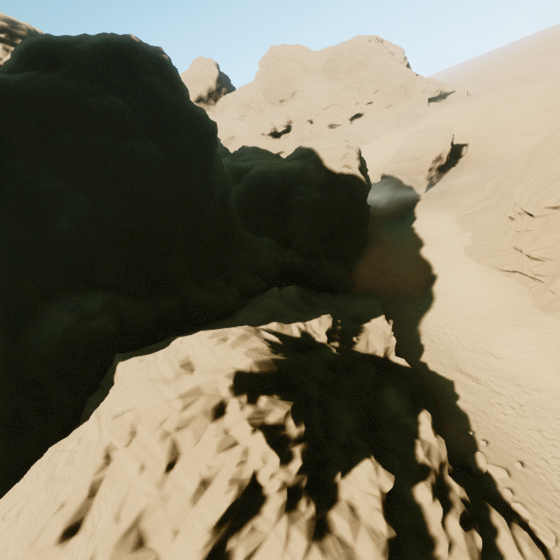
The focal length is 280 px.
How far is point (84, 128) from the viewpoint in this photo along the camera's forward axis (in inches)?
671

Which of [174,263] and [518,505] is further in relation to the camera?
[174,263]

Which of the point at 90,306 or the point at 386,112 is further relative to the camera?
the point at 386,112

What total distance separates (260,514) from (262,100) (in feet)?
258

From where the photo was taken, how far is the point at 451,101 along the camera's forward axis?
54219 millimetres

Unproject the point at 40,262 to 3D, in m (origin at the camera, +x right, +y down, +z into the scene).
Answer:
(-13.65, -0.97, 15.97)

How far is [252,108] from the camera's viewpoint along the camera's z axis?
68625 millimetres

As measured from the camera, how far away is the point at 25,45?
20078 millimetres

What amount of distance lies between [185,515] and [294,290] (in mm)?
14745

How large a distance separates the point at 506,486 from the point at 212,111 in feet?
291

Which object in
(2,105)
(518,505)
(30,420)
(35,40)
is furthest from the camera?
(35,40)

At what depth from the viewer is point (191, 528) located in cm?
679

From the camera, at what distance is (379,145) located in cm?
5338

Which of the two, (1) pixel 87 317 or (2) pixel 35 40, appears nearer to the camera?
(1) pixel 87 317

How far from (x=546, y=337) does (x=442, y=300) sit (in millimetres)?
6927

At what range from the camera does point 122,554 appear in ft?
20.7

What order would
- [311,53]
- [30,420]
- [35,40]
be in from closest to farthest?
[30,420] < [35,40] < [311,53]

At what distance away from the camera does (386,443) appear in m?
11.7

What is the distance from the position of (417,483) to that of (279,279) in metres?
18.0

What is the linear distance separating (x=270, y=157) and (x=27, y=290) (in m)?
33.1

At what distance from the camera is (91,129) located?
1700 cm

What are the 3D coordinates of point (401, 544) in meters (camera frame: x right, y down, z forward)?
(3.65, 7.96, 8.42)

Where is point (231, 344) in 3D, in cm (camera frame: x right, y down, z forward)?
(-192, 254, 1105)
